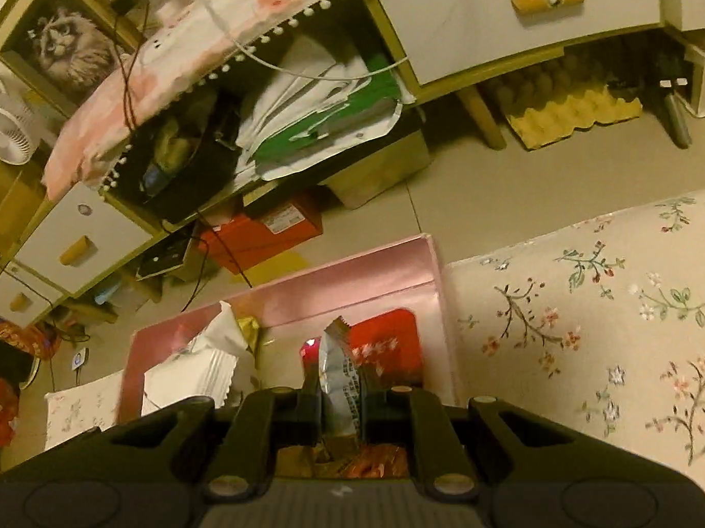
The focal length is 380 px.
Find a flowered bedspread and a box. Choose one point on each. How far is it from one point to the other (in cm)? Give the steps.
Flowered bedspread: pixel (615, 325), depth ≈ 16.1 cm
Box: pixel (245, 241), depth ≈ 73.2 cm
Difference across the image ≈ 34.8 cm
Depth difference = 73.2 - 16.1 = 57.1 cm
Distance = sqrt(difference across the image^2 + depth difference^2) = sqrt(34.8^2 + 57.1^2) = 66.9 cm
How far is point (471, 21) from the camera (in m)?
0.396
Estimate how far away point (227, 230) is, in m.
0.704
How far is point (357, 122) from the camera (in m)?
0.480
